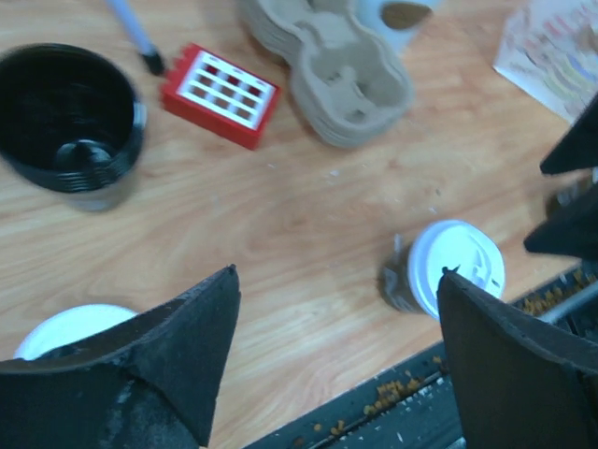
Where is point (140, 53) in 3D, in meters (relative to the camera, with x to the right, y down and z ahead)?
(-0.146, -0.158, 0.391)

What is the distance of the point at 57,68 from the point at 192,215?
0.155 meters

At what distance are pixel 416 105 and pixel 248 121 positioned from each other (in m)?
0.229

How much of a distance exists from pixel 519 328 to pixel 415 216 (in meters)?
0.383

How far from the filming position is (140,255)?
36.8 cm

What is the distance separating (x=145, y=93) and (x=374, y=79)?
228mm

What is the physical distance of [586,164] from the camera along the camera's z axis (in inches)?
10.69

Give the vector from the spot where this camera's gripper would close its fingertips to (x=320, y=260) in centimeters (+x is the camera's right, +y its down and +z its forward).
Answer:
(0.9, 1.8, 26.3)

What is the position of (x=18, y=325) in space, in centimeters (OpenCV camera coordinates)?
(-21.5, 7.8, 33.1)

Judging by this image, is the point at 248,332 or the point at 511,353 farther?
the point at 248,332

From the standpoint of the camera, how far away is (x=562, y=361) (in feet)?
0.212

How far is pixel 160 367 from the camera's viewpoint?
0.085m

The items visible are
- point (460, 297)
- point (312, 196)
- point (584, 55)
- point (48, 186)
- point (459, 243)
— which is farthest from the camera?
point (584, 55)

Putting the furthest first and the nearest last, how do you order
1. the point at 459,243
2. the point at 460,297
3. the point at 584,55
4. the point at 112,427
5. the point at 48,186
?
the point at 584,55
the point at 459,243
the point at 48,186
the point at 460,297
the point at 112,427

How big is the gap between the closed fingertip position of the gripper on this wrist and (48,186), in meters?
0.220

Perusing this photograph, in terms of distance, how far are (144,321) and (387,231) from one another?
1.212 ft

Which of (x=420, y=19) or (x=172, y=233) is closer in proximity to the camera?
(x=172, y=233)

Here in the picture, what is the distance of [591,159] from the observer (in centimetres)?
26.7

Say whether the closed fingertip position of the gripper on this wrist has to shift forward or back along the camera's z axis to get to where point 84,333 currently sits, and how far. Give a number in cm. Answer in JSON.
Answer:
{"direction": "forward", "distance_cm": 16.0}

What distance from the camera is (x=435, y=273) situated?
0.324m

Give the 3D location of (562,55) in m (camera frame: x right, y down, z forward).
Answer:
(0.347, -0.223, 0.496)

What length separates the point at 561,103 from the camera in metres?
0.555

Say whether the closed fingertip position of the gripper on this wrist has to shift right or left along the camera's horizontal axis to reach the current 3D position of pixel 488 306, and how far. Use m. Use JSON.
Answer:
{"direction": "right", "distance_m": 0.034}

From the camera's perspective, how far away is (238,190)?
40.8cm

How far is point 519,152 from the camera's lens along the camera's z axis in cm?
52.9

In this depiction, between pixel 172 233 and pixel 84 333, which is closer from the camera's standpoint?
pixel 84 333

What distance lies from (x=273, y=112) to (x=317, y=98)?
3.36 inches
